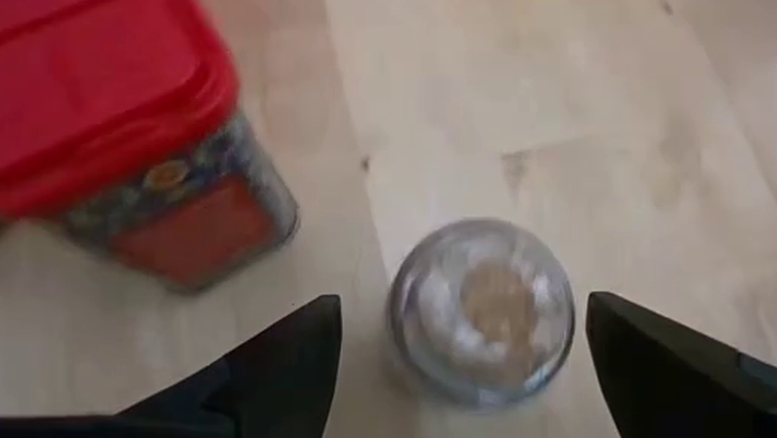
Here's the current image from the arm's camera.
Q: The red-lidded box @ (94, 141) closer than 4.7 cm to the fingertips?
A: no
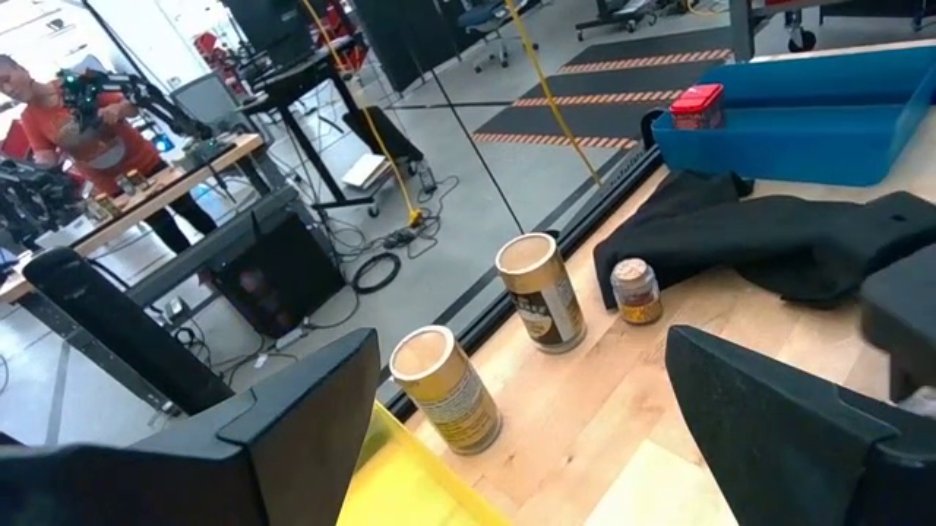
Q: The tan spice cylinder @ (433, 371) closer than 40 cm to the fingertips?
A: yes
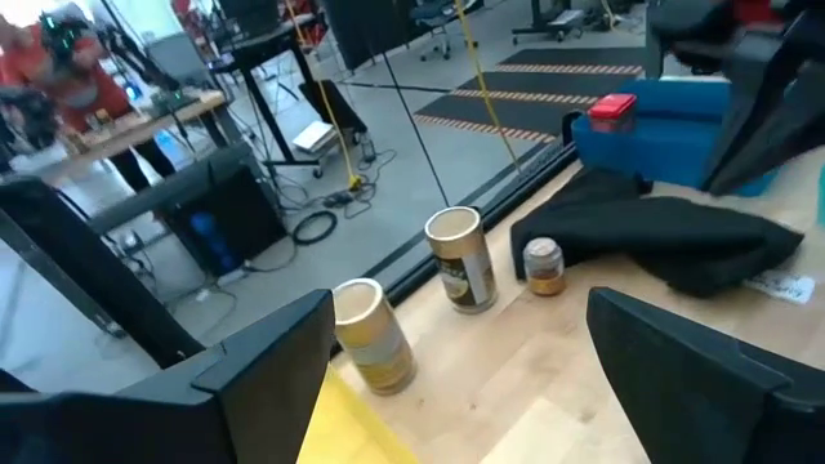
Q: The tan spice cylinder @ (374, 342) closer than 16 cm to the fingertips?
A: no
